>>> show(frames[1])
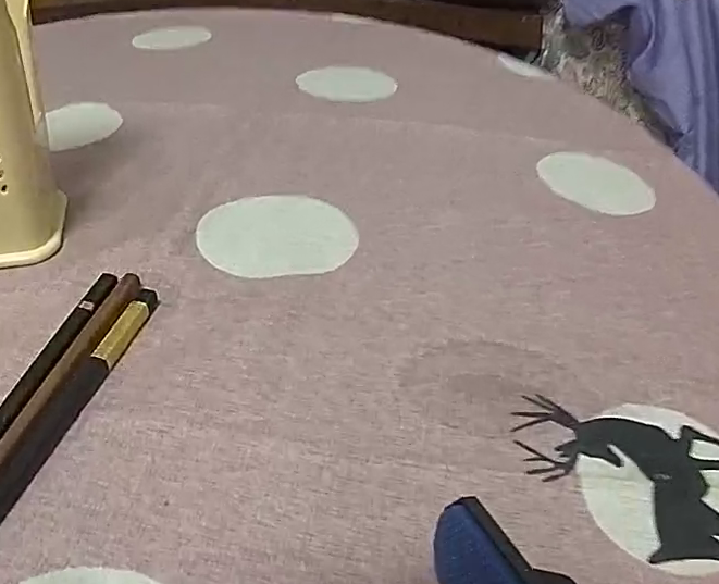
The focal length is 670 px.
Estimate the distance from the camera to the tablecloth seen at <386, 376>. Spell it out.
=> Twenty-three centimetres
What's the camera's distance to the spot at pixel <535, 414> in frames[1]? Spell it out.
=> Twenty-two centimetres
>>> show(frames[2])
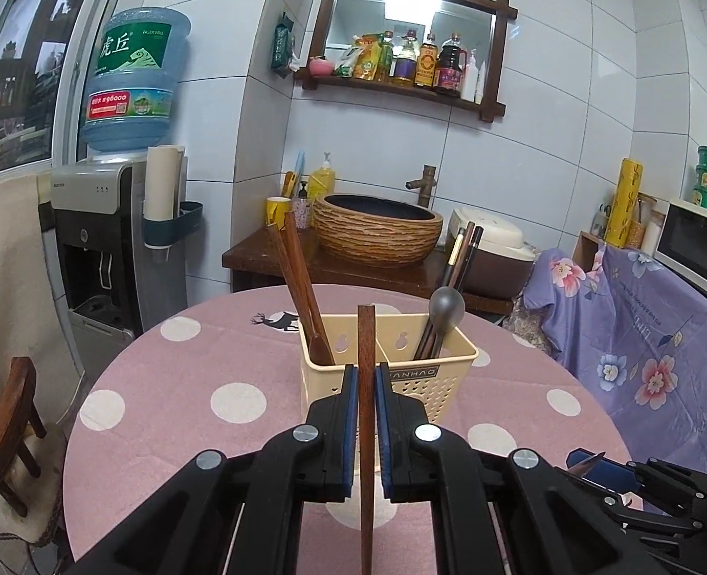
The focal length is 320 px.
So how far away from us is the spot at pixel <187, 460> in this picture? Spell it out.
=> Twenty-five centimetres
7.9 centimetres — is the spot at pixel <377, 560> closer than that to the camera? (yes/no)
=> No
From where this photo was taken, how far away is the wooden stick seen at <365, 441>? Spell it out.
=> Eleven centimetres
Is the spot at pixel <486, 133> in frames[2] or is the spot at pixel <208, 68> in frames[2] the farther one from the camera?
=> The spot at pixel <486, 133> in frames[2]
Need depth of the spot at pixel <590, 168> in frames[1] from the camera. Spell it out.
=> Thirty-seven centimetres
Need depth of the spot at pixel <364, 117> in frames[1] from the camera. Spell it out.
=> Forty centimetres
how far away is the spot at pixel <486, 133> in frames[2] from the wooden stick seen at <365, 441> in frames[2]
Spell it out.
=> One hundred twenty centimetres
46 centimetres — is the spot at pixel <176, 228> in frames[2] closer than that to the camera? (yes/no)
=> No
